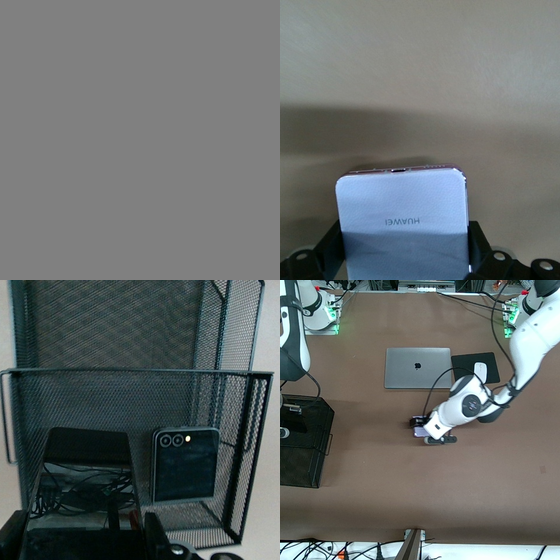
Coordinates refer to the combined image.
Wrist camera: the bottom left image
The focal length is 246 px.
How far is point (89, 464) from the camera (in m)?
0.192
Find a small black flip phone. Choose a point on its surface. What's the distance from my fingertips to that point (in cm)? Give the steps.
Where the fingertips would meet: pixel (88, 521), depth ~ 16.4 cm
Small black flip phone: pixel (184, 466), depth ~ 29.0 cm
Ahead = object depth - fingertip depth = 29.0 - 16.4 = 12.6 cm
Right of the fingertips ~ 10.7 cm
Down from the fingertips ~ -1.9 cm
Straight-line distance = sqrt(ahead**2 + right**2 + down**2) = sqrt(12.6**2 + 10.7**2 + (-1.9)**2) = 16.6 cm
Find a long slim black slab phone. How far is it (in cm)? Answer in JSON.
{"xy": [83, 469], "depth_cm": 18.6}
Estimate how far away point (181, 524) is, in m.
0.320
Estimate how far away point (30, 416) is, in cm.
24.9
